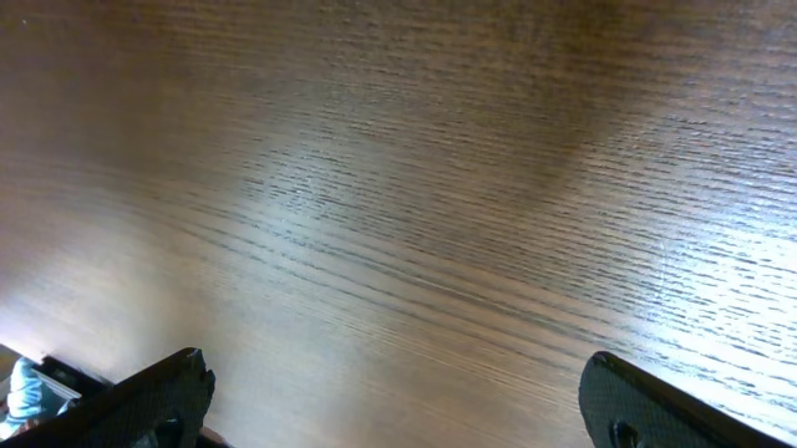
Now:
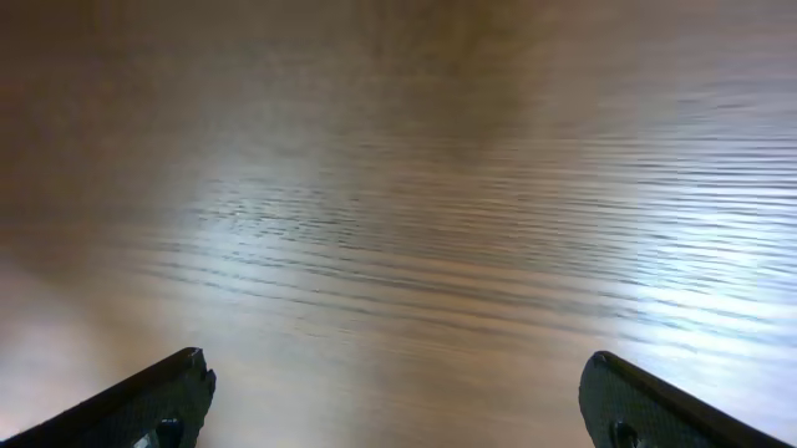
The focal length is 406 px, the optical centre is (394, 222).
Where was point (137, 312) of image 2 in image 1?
[175, 270]
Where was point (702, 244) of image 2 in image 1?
out of view
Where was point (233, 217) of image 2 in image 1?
[293, 194]
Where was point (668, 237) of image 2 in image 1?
out of view
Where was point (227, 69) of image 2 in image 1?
[319, 29]
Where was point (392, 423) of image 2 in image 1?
[417, 432]
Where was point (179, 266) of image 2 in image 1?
[226, 234]
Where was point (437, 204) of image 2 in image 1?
[533, 223]
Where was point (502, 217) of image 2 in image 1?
[610, 252]
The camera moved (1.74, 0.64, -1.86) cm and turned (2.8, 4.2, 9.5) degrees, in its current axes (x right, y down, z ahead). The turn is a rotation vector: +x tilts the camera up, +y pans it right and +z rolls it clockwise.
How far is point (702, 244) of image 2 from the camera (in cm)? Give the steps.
In image 1: out of view, so can't triangulate
Depth by eye ≈ 12.5 cm
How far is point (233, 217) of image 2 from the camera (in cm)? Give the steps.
In image 1: (293, 194)
Lens distortion: small
With the camera's turn undone = (293, 194) rotated by (-2.8, -4.2, -9.5) degrees = (259, 233)
Parallax in x = 259 − 233 = 26 px
Pixels from centre = 259 − 394 = -135 px
Depth = (focal length × move right − pixels from centre × move ahead) / parallax = (406 × 1.74 − (-135) × (-1.86)) / 26 = (706.44 − 251.1) / 26 = 455.34 / 26 = 17.5 cm
